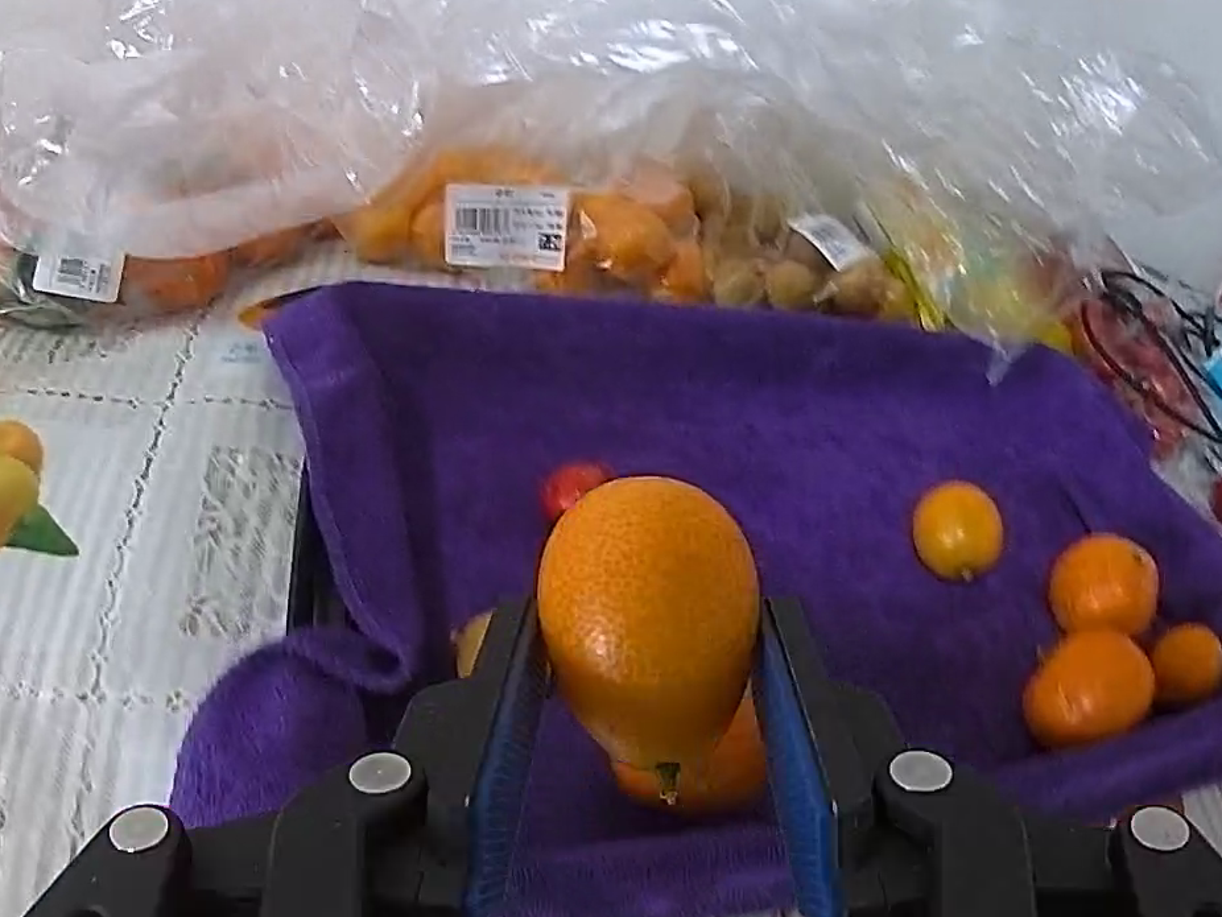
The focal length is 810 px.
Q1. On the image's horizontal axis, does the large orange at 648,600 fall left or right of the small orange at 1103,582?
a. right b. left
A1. b

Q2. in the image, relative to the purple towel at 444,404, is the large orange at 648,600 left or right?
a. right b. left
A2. a

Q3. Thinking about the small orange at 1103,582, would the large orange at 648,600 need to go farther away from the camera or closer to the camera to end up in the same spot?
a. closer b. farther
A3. b

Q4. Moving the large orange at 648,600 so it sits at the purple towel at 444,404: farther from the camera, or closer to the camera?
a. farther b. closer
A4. a

